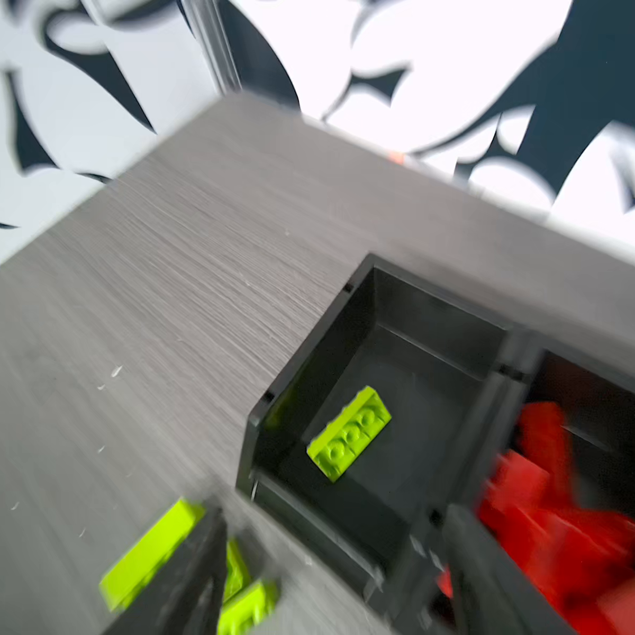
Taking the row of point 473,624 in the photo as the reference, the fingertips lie above it.
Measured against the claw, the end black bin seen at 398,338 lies right.
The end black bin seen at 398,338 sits 32.2 centimetres from the camera.
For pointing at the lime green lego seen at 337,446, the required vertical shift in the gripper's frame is down.
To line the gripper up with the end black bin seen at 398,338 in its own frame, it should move 4.5 centimetres right and 7.0 centimetres down.
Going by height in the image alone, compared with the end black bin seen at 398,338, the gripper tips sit lower.
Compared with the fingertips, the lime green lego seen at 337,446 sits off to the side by 0.7 centimetres left.
